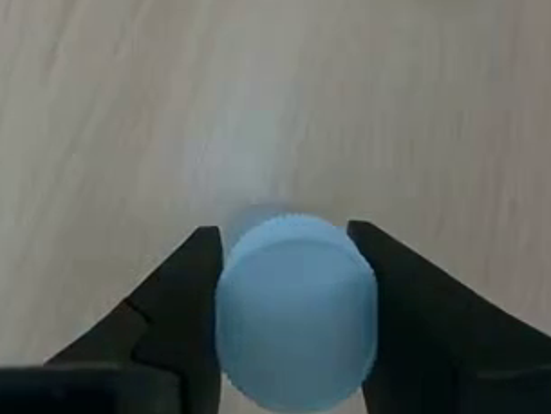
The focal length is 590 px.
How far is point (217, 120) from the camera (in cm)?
14.7
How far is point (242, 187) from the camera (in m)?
0.145
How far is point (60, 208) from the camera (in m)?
0.153
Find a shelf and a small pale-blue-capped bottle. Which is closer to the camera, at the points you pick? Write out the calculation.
Shelf: at (73, 56), depth ≈ 15.4 cm
Small pale-blue-capped bottle: at (295, 313), depth ≈ 8.2 cm
Depths: 8.2 < 15.4
Answer: small pale-blue-capped bottle
